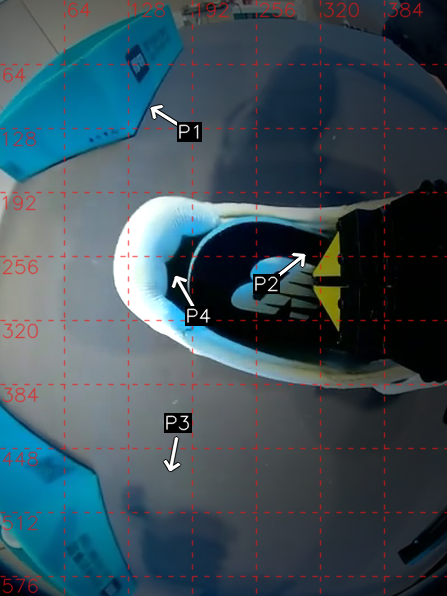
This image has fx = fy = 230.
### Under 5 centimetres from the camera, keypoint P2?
no

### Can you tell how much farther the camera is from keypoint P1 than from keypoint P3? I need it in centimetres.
Estimated 7.6 centimetres.

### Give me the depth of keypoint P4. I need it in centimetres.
8.3 centimetres, roughly.

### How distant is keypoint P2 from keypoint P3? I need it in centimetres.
Close to 20.5 centimetres.

